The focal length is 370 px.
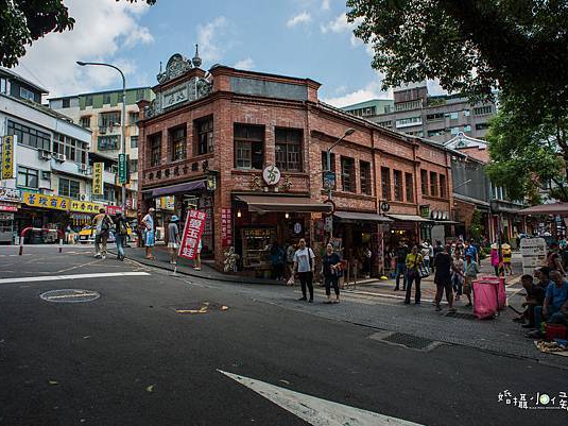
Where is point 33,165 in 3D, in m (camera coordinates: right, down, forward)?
(-22.31, -4.26, 33.43)

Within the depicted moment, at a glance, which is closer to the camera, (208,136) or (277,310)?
(277,310)

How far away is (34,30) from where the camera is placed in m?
6.27

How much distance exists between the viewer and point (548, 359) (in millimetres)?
6307

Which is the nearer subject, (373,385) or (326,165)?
(373,385)

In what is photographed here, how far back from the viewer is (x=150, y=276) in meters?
11.7

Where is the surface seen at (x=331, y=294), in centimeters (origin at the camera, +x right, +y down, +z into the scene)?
(170, 290, 1316)

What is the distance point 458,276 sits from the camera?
12407 millimetres

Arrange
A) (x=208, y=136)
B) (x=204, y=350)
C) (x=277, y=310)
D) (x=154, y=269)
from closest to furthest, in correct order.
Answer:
(x=204, y=350) → (x=277, y=310) → (x=154, y=269) → (x=208, y=136)

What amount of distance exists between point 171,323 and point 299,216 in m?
10.8

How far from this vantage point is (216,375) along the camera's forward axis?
4.55 m

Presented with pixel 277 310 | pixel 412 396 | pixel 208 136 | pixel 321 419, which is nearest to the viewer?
pixel 321 419

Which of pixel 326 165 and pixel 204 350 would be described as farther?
pixel 326 165

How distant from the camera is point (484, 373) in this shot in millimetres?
5414

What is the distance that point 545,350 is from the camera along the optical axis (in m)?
6.75

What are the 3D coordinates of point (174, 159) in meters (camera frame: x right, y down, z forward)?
(-5.39, -2.62, 18.40)

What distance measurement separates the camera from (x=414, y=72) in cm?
1095

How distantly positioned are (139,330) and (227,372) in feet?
7.49

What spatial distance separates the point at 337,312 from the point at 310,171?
28.9ft

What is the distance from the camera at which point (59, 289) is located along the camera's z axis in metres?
8.99

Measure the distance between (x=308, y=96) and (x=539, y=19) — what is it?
34.0 ft

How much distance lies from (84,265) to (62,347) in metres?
8.86

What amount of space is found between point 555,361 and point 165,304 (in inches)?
298
